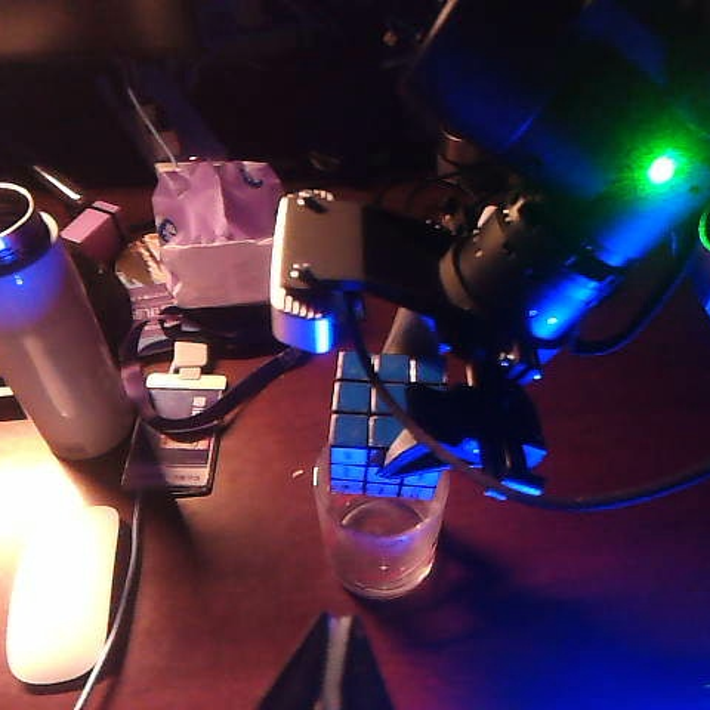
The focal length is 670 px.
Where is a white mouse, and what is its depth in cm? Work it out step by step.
Pixel: (59, 605)
Edges: (51, 683), (69, 514)
Span in pixels = √((69 - 51)² + (683 - 514)²) = 170 px
Real span ≈ 10.6 cm
Depth = focal length · real span / span in pixels = 670 · 10.6 / 170 = 41.8 cm
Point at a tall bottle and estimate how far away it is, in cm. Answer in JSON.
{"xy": [0, 259], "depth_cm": 36.2}
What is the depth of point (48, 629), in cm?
40.2
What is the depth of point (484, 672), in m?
0.41
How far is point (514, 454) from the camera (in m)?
0.26
